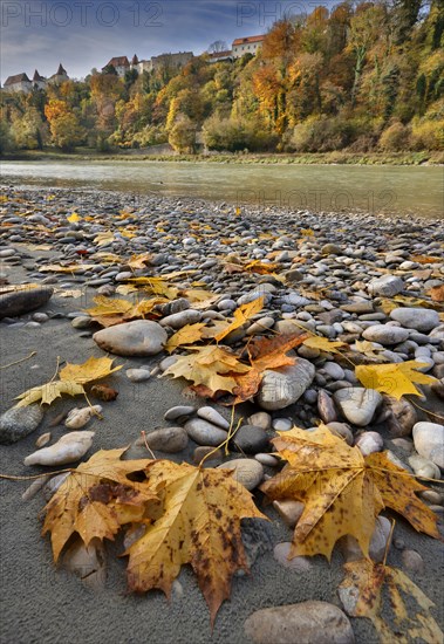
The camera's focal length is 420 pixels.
Depth-wise, of point column 97, row 416 and the white stone near column 132, row 338, the nearer is point column 97, row 416.
Point column 152, row 513 has a depth from the camera of 350 millimetres.
The distance separating the fallen maple leaf near column 342, row 491 and the leaf stem near column 226, row 439 is roughly 133 millimetres.
